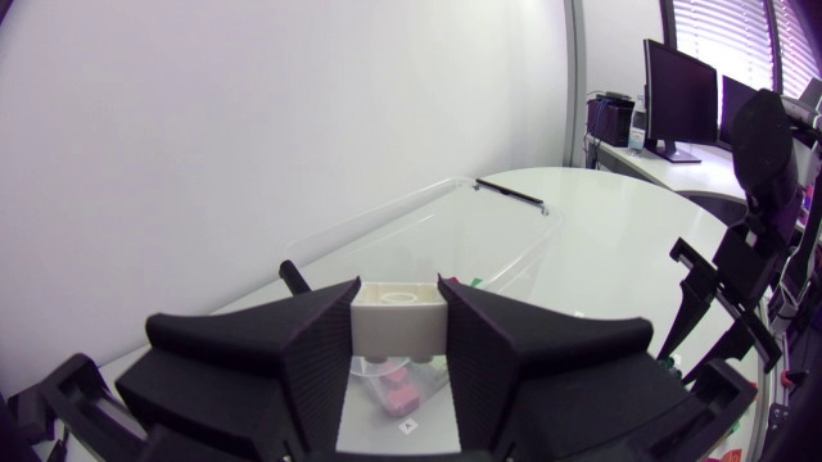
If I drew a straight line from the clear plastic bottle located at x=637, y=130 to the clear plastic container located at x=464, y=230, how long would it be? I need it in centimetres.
around 111.4cm
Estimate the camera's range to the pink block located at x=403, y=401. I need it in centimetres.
around 25.7cm
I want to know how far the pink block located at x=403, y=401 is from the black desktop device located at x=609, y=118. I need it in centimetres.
around 144.1cm
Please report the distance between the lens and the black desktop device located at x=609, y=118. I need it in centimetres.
around 107.7cm
